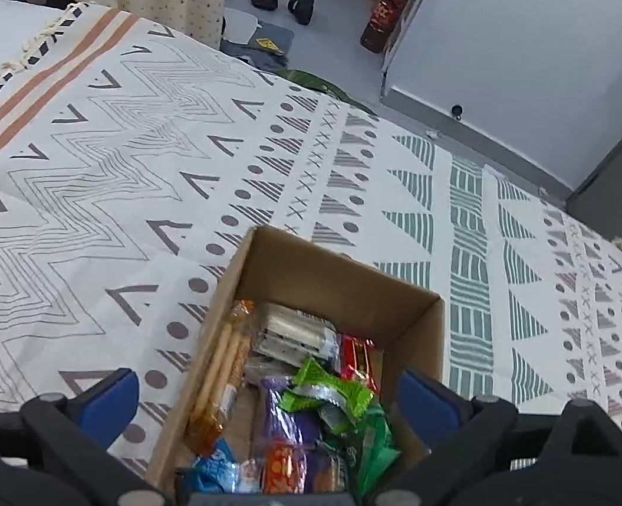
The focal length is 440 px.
From where the picture was taken, point 467,321 is about 446 mm away.
Of point 572,384 and point 536,247, the more remote from the camera is point 536,247.
The vector from point 589,7 to point 497,116 has a length of 570 mm.
The range from the camera to point 129,135 is 450 mm.
